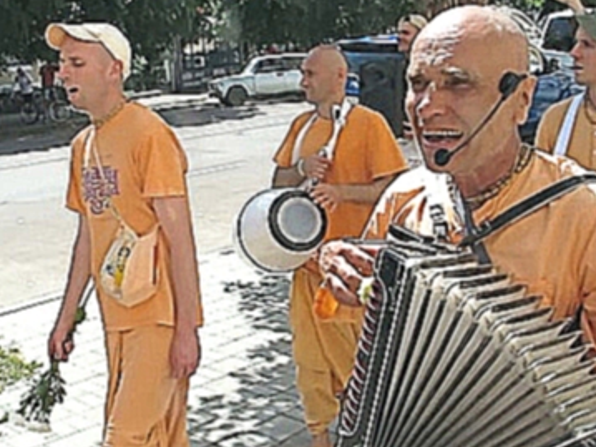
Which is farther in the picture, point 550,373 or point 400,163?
point 400,163

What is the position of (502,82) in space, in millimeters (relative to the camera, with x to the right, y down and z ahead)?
(381, -264, 1792)

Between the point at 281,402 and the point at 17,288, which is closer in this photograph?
the point at 281,402

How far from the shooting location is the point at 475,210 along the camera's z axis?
6.20ft

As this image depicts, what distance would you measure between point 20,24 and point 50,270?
50.6ft

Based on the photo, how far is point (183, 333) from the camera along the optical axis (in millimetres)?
3755

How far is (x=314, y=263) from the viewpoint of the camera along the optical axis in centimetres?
439

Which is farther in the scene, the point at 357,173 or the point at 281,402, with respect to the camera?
the point at 281,402

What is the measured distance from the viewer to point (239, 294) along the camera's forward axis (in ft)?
26.4

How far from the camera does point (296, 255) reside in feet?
14.0

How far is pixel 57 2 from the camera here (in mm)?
23267

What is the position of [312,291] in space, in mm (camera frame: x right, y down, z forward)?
(70, 322, 4525)

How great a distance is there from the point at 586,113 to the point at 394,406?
2605 millimetres

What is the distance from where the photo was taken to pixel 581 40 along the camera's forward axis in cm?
381

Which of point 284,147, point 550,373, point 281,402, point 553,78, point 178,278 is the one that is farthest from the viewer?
point 553,78

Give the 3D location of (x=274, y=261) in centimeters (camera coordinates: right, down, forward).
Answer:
(-11, 17, 431)

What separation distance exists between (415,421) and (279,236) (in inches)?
102

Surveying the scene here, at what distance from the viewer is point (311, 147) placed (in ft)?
14.7

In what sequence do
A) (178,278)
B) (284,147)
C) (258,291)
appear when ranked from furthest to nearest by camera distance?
(258,291)
(284,147)
(178,278)

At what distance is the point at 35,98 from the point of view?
85.8 ft

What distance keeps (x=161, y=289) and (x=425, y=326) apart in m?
2.19

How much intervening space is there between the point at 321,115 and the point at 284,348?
2600mm

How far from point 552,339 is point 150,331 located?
2.31m
